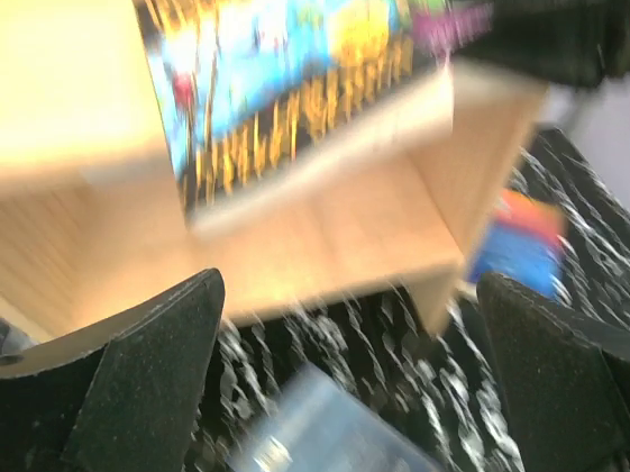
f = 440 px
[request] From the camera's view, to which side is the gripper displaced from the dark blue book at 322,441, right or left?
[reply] right
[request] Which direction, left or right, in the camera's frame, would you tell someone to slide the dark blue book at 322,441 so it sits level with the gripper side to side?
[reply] right
